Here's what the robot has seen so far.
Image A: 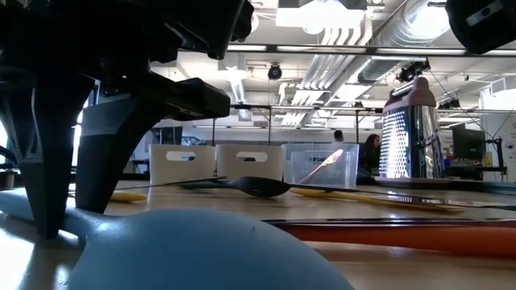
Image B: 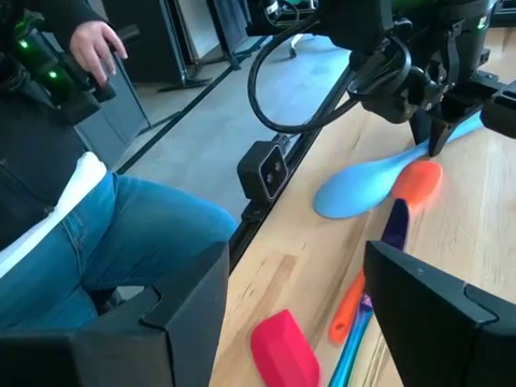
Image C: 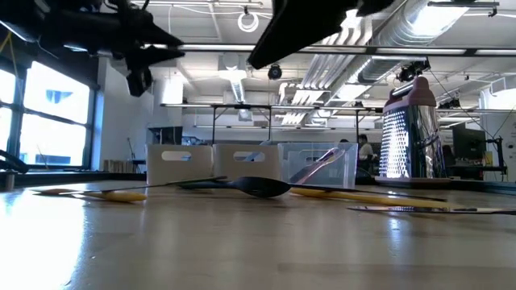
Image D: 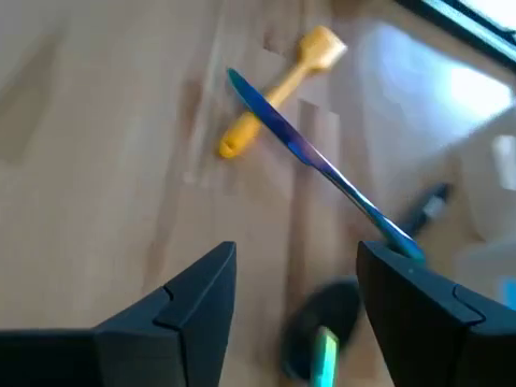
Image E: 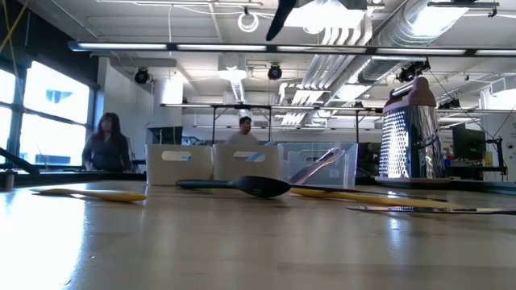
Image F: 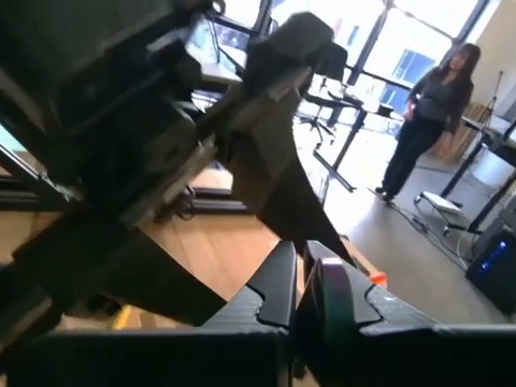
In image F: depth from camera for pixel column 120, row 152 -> 12.1 cm
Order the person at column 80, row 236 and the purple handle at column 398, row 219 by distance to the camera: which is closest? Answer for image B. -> The purple handle
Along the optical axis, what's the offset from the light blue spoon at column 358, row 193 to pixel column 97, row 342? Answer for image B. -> -29.7 cm
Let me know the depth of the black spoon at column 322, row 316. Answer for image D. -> 23.9 cm
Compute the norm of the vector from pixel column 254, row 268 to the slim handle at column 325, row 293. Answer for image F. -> 58.7 cm
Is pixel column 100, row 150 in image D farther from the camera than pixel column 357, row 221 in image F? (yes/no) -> No
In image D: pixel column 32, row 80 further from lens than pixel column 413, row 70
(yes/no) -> No
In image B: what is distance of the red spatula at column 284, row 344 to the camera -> 24.8 cm
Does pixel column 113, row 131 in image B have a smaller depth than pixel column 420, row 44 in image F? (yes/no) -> Yes
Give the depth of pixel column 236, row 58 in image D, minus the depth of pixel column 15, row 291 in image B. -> -20.8 cm
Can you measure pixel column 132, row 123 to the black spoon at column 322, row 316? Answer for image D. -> 18.8 cm
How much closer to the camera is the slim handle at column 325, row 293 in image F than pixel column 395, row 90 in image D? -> 31.5 cm
